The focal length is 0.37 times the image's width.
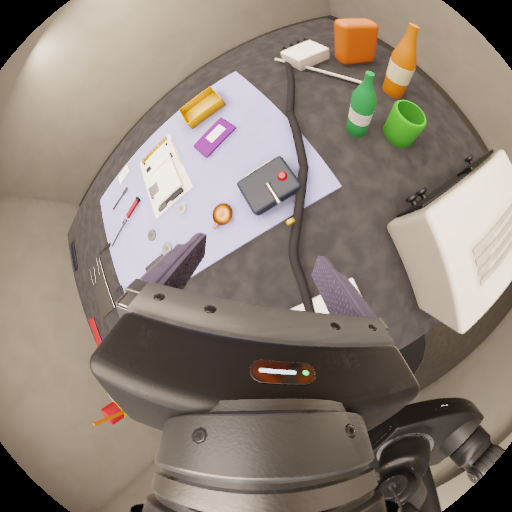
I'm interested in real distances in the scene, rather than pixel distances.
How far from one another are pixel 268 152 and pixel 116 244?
62.9 centimetres

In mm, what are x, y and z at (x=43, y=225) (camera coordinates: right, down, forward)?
(-2860, -411, 1379)

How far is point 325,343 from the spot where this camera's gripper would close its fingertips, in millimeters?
131

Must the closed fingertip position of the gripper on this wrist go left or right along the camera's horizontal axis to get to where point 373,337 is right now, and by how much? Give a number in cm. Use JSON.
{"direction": "right", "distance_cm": 4.4}

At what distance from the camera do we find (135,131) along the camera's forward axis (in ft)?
1.903

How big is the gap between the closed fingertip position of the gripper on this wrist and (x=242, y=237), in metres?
0.260

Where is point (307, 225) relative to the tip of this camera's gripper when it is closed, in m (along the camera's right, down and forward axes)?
(0.107, -0.066, 0.216)

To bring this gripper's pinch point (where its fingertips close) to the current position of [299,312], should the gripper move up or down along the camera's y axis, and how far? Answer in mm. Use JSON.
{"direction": "down", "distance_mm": 24}

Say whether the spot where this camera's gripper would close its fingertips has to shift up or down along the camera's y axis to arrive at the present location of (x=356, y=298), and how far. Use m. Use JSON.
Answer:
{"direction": "down", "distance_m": 0.029}

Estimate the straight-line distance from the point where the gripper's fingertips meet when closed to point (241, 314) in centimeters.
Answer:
12.0

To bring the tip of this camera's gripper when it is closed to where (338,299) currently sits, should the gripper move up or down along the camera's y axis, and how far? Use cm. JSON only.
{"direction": "down", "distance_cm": 3.1}

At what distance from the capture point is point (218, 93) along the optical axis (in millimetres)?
450

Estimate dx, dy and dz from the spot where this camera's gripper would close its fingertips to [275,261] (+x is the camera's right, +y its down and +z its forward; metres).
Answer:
(0.038, 0.013, 0.240)

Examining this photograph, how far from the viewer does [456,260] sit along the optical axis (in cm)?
16.2

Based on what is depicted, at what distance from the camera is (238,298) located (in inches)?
17.95

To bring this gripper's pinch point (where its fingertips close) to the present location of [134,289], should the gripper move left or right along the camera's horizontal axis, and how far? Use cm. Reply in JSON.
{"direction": "left", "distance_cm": 6.4}

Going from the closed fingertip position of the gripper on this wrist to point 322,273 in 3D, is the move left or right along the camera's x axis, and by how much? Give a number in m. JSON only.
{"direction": "right", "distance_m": 0.055}

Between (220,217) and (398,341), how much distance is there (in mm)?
532

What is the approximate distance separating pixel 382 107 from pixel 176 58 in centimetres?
217.1

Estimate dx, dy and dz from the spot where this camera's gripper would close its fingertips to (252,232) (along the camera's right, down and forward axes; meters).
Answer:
(-0.013, -0.053, 0.246)
